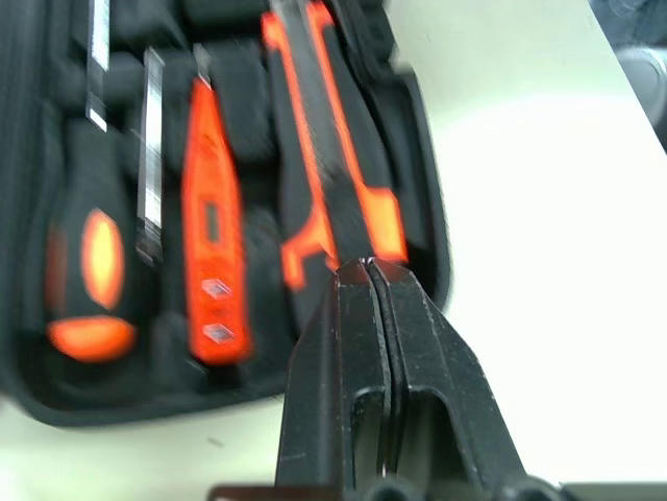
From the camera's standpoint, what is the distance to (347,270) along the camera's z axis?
0.090m

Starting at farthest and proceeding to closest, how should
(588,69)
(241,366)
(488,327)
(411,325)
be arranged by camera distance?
(588,69) → (488,327) → (241,366) → (411,325)

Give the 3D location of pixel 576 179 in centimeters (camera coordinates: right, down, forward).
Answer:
(10.1, -3.0, 16.9)

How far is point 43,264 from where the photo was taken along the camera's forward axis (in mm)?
132

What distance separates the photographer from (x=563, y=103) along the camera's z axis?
18.1 centimetres

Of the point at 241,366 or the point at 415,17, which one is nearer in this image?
the point at 241,366

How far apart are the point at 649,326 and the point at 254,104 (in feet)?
0.547

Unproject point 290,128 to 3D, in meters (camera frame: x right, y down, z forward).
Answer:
(-0.016, -0.044, 0.149)

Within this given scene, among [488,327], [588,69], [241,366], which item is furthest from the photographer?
[588,69]

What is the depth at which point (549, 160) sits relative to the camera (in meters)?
0.172

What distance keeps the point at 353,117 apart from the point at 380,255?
5.4 centimetres

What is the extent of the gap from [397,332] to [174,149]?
121 mm

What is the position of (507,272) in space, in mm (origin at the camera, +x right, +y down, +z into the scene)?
(66, 8, 156)

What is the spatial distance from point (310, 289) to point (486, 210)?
0.083 m

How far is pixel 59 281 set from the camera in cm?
12.8

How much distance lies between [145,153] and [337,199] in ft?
0.243

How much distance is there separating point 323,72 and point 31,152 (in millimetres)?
109

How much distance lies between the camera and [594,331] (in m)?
0.148

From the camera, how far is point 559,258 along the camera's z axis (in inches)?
6.22

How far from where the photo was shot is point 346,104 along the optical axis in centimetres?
15.0

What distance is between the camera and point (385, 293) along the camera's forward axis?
0.075 metres

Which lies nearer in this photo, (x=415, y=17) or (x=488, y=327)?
(x=488, y=327)
